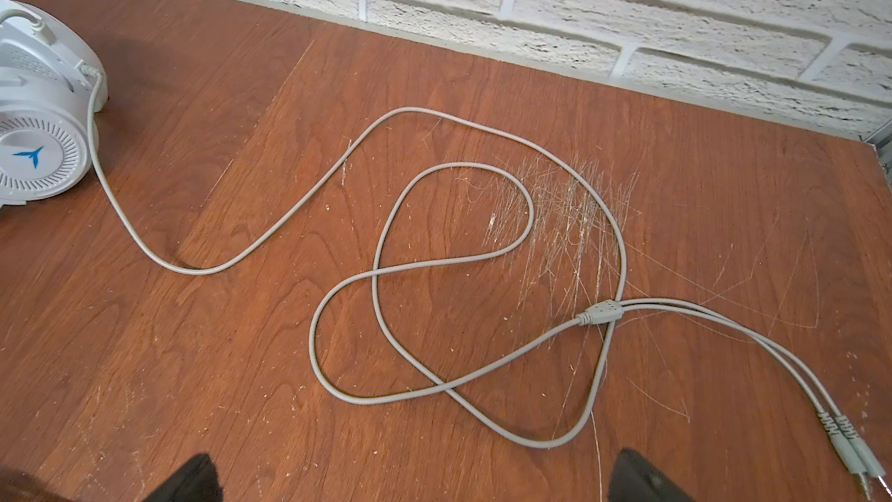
the white headphones at (3, 132) distance along gripper axis: 22.6 cm
L/R of the white headphones at (3, 132) w.r.t. gripper: left
Tool tip up/down in camera frame to the white headphones at (3, 132): up
